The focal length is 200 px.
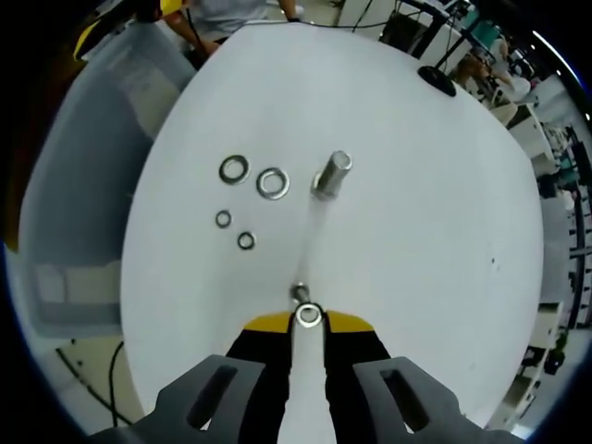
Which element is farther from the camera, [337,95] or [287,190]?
[337,95]

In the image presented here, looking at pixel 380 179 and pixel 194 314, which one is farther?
pixel 380 179

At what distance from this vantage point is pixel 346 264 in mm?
200

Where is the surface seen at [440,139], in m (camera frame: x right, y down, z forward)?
(0.235, -0.148, 0.249)

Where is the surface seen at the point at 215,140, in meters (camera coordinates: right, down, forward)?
(-0.106, -0.104, 0.204)

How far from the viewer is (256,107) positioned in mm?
216

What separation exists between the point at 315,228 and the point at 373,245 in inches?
2.64

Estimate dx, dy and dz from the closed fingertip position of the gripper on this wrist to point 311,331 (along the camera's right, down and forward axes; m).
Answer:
(0.005, 0.050, 0.061)

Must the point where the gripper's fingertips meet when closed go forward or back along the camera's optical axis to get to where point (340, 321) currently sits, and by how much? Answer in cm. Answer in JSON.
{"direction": "back", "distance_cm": 3.4}

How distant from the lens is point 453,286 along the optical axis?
21.4cm

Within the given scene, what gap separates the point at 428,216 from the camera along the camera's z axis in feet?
0.727

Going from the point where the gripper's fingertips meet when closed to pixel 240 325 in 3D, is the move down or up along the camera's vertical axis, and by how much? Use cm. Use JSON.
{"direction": "down", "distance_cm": 4.2}

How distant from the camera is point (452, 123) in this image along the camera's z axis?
26.4 cm

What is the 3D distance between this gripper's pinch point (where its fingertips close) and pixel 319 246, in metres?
0.086

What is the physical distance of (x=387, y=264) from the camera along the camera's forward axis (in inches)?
8.09

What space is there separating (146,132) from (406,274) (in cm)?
46.9

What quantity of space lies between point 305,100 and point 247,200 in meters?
0.158

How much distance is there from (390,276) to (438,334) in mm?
140

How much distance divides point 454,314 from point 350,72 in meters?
0.421

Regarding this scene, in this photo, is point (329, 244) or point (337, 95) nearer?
point (329, 244)

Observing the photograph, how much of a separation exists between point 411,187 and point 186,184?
276 millimetres

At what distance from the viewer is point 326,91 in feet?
0.762

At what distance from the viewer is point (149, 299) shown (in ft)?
0.553

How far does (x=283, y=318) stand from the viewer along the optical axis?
9.3cm

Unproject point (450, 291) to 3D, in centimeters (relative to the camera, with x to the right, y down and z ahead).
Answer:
(21.4, 9.5, 21.2)
